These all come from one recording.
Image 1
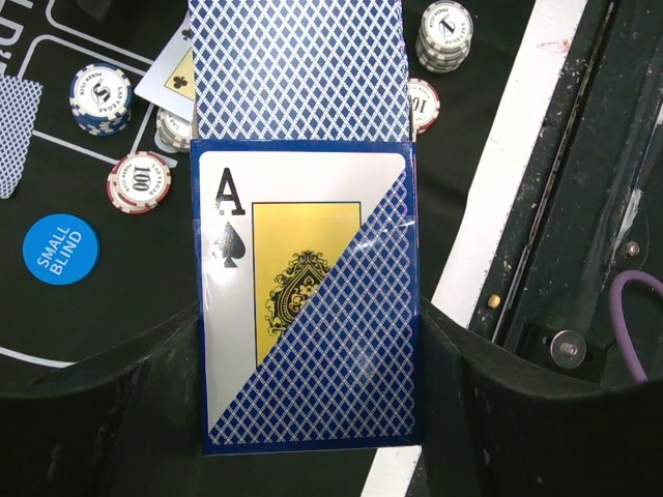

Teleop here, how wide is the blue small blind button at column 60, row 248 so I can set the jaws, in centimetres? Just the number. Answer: 5.2
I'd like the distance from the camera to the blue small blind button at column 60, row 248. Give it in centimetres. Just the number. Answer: 28.4
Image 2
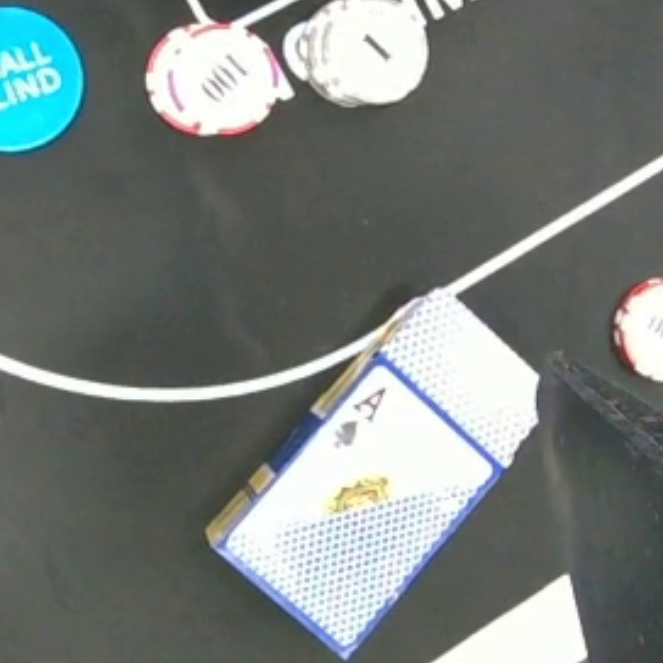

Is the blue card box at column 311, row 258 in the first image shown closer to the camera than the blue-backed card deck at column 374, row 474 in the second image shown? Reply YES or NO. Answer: YES
